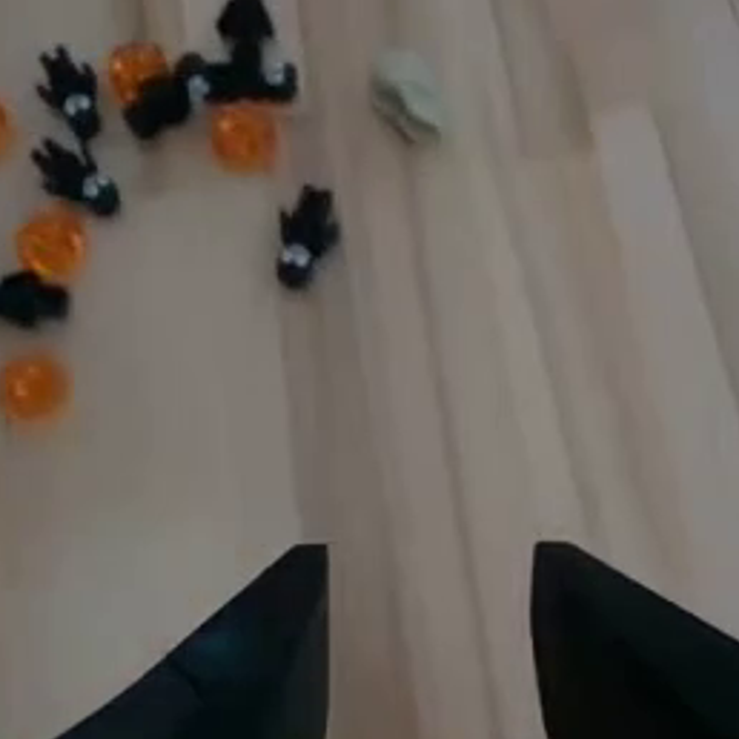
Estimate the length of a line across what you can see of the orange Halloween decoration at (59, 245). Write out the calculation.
True span ≈ 2.4 cm
Edges: (20, 226), (82, 257)
Span in pixels = √((82 − 20)² + (257 − 226)²) = 69 px
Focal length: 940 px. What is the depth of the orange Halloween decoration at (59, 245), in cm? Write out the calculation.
Distance = focal length × true span ÷ span in pixels = 940 × 2.4 ÷ 69 = 32.7 cm
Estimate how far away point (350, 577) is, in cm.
29.3
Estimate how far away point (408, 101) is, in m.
0.320
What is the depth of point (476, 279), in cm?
31.9
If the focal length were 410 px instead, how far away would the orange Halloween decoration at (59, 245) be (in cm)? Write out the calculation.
Distance = focal length × true span ÷ span in pixels = 410 × 2.4 ÷ 69 = 14.3 cm
